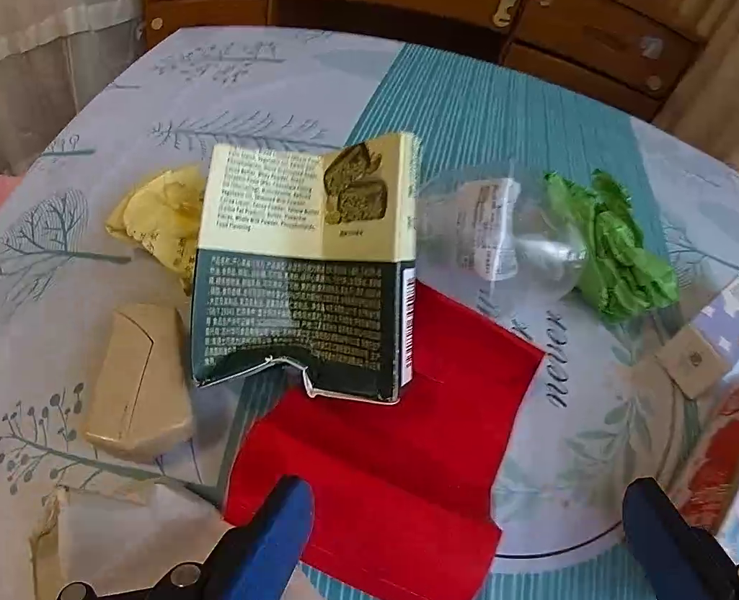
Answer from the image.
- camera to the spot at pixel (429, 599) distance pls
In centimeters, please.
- 11.9 centimeters
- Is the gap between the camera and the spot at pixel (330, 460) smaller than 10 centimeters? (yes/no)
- No
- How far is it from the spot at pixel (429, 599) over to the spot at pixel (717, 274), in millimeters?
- 299 millimeters
